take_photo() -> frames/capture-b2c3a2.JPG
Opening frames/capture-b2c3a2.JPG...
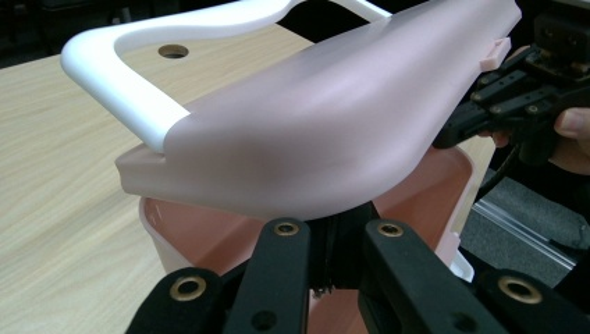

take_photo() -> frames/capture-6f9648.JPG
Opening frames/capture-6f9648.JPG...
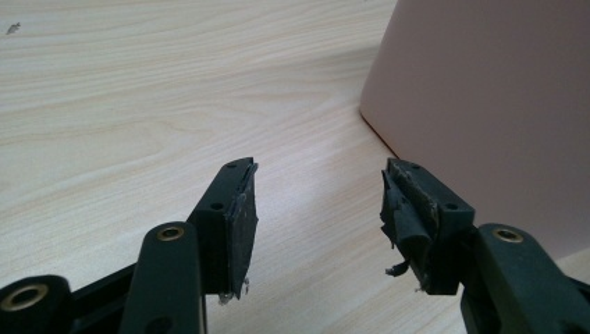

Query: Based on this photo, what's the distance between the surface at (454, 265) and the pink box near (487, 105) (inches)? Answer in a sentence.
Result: The surface at (454, 265) and the pink box near (487, 105) are 3.6 in apart.
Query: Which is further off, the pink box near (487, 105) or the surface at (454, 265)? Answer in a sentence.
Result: Of the pink box near (487, 105) and the surface at (454, 265), the camera is farther from the pink box near (487, 105).
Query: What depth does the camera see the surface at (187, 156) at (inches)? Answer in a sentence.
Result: From where the picture was taken, the surface at (187, 156) is about 6.9 in away.
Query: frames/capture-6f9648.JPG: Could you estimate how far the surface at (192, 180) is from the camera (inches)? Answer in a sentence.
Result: Looking through the camera, the surface at (192, 180) is about 6.6 in away.
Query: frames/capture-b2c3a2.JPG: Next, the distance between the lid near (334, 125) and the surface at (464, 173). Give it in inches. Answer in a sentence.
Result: The straight-line distance between the lid near (334, 125) and the surface at (464, 173) is 8.6 in.
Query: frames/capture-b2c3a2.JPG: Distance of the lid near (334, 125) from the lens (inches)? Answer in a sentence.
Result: Looking through the camera, the lid near (334, 125) is about 3.0 in away.
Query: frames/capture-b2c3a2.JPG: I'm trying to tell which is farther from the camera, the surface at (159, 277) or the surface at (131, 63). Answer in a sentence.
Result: Given the surface at (159, 277) and the surface at (131, 63), the farther one from the lens is the surface at (131, 63).
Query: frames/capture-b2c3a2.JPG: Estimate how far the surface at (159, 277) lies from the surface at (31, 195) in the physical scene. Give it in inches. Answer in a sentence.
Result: distance from the surface at (31, 195) to the surface at (159, 277) is roughly 6.3 in
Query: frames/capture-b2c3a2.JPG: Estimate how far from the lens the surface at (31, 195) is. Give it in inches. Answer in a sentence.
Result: Measured from the camera, the surface at (31, 195) is 11.6 in away.
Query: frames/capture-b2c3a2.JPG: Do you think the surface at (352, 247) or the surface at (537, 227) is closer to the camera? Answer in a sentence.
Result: Of the surface at (352, 247) and the surface at (537, 227), the one in front from the camera's view is the surface at (352, 247).
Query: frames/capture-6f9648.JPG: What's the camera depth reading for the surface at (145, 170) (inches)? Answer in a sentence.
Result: The camera is separated from the surface at (145, 170) by 6.5 in.
